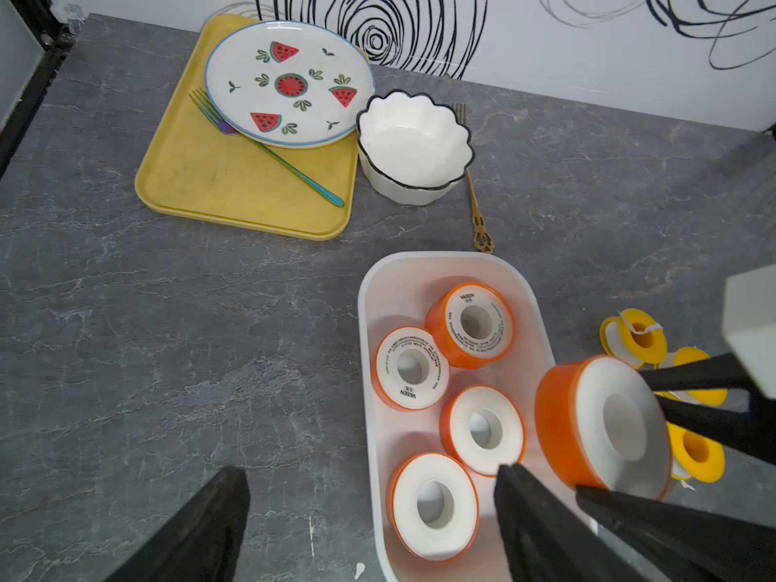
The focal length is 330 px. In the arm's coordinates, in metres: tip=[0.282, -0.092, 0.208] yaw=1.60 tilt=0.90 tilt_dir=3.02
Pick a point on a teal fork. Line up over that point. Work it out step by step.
Teal fork: pixel (290, 167)
Spot straight below the gripper: (326, 459)
Offset right in the picture ~ -0.056 m
Offset up in the picture ~ 0.288 m
Picture right, in the arm's axes = (cos(yaw), sin(yaw)) = (cos(1.60), sin(1.60)) = (-0.029, 1.000)
Picture up, in the arm's axes = (-sin(yaw), cos(yaw)) = (-1.000, -0.029)
Move = offset right * picture right + offset up * picture up = -0.056 * (-0.029, 1.000) + 0.288 * (-1.000, -0.029) = (-0.286, -0.064) m
New position = tip + move = (0.282, -0.092) + (-0.286, -0.064) = (-0.004, -0.156) m
Length of the move = sqrt((-0.286)**2 + (-0.064)**2) = 0.293 m
Lined up already (within 0.02 m)? 0.293 >= 0.02, so no
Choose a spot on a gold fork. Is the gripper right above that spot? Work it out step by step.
Gold fork: pixel (477, 212)
Spot straight below the gripper: (326, 459)
Offset right in the picture ~ 0.174 m
Offset up in the picture ~ 0.258 m
Picture right, in the arm's axes = (cos(yaw), sin(yaw)) = (cos(1.60), sin(1.60)) = (-0.029, 1.000)
Picture up, in the arm's axes = (-sin(yaw), cos(yaw)) = (-1.000, -0.029)
Move = offset right * picture right + offset up * picture up = 0.174 * (-0.029, 1.000) + 0.258 * (-1.000, -0.029) = (-0.263, 0.167) m
New position = tip + move = (0.282, -0.092) + (-0.263, 0.167) = (0.019, 0.075) m
Length of the move = sqrt((-0.263)**2 + 0.167**2) = 0.312 m
Lined up (within 0.02 m)? 0.312 >= 0.02, so no
